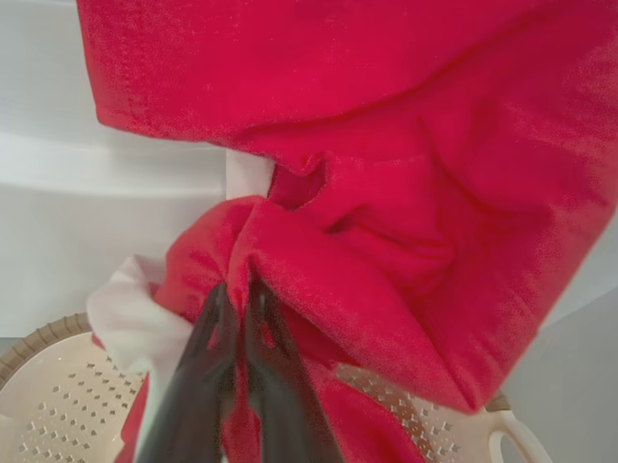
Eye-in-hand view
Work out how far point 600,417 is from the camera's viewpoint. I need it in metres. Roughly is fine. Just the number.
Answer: 0.40
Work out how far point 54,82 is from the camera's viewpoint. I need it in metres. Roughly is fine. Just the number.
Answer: 0.14
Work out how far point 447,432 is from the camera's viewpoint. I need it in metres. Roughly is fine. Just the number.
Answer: 0.23
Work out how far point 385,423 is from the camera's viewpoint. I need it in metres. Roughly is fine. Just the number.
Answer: 0.23
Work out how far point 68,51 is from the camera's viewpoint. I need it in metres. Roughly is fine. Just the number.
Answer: 0.13
